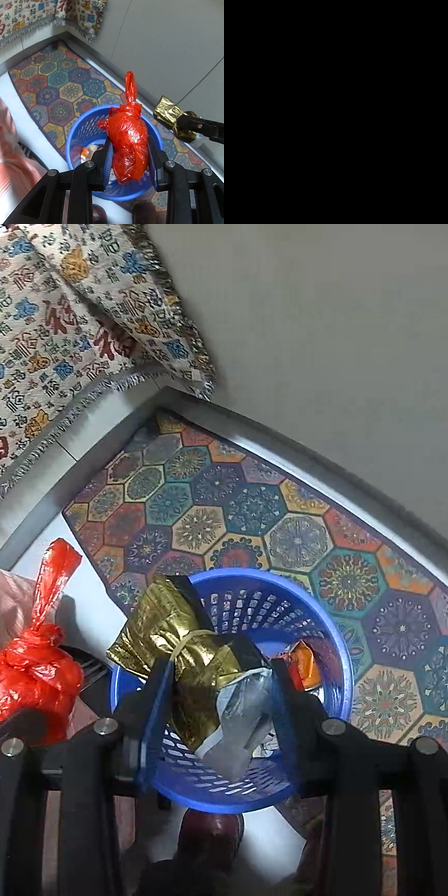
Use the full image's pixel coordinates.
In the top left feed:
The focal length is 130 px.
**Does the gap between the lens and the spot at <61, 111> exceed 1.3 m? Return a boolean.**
False

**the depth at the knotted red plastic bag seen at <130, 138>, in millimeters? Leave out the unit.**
105

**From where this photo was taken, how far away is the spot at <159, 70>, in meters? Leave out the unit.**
0.479

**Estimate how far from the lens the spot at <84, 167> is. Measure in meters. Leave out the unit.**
0.077

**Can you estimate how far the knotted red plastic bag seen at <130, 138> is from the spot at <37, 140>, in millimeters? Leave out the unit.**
547

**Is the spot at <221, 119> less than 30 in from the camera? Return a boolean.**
True

